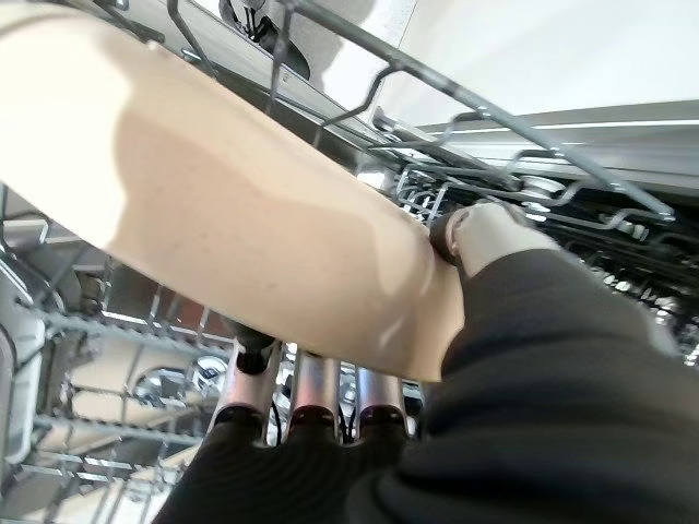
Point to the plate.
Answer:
[220, 218]

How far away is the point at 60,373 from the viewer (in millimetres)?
263

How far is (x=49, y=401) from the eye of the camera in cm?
26.1
